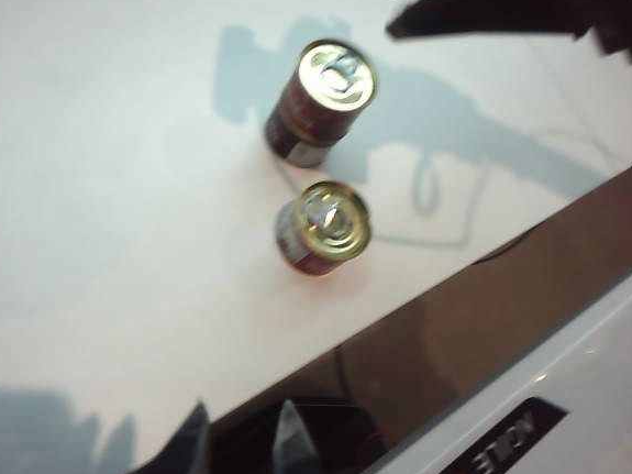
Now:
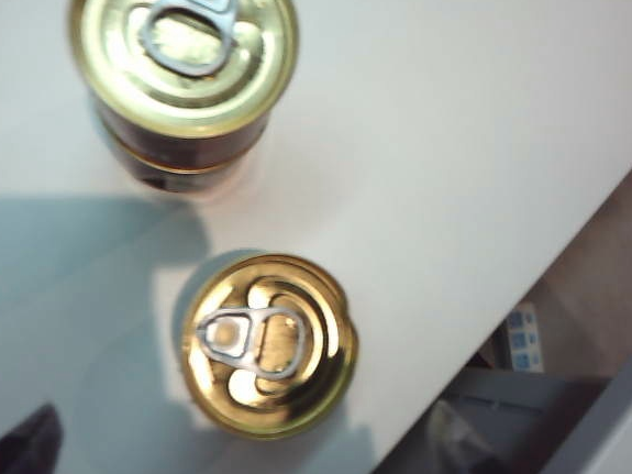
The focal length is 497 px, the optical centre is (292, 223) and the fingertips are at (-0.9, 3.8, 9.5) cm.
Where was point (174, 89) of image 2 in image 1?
[328, 93]
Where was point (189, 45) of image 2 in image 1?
[336, 80]
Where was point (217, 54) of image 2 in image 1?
[345, 86]
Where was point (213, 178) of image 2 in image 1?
[313, 156]
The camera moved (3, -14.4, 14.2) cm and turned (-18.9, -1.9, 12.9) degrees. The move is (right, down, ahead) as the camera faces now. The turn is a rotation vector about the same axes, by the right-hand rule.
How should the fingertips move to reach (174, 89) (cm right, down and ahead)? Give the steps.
In image 1: (328, 93)
Lens distortion: small
With the camera's turn undone = (328, 93) rotated by (18.9, 1.9, -12.9) degrees = (296, -114)
Shift in y = -114 − 89 = -203 px
Pixels from centre = -114 − 223 = -337 px
Depth = (focal length × move down − pixels from centre × move ahead) / shift = (497 × (-14.4) − (-337) × 14.2) / (-203) = (-7156.8 − (-4785.4)) / (-203) = -2371.4 / (-203) = 11.7 cm
Right of the camera = (x − centre x) × depth / focal length = (174 − 292) × 11.7 / 497 = -2.8 cm
Down from the camera = (y − centre y) × depth / focal length = (89 − 223) × 11.7 / 497 = -3.2 cm
From the fingertips = (right, down, depth) − fingertips = (-2.8, -3.2, 11.7) − (-0.9, 3.8, 9.5) = (-1.9, -7.0, 2.2) cm
Between the fingers? no
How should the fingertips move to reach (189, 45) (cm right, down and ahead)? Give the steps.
In image 1: (336, 80)
Lens distortion: small
With the camera's turn undone = (336, 80) rotated by (18.9, 1.9, -12.9) degrees = (302, -134)
Shift in y = -134 − 45 = -179 px
Pixels from centre = -134 − 223 = -357 px
Depth = (focal length × move down − pixels from centre × move ahead) / shift = (497 × (-14.4) − (-357) × 14.2) / (-179) = (-7156.8 − (-5069.4)) / (-179) = -2087.4 / (-179) = 11.7 cm
Right of the camera = (x − centre x) × depth / focal length = (189 − 292) × 11.7 / 497 = -2.4 cm
Down from the camera = (y − centre y) × depth / focal length = (45 − 223) × 11.7 / 497 = -4.2 cm
From the fingertips = (right, down, depth) − fingertips = (-2.4, -4.2, 11.7) − (-0.9, 3.8, 9.5) = (-1.5, -8.0, 2.2) cm
Between the fingers? no
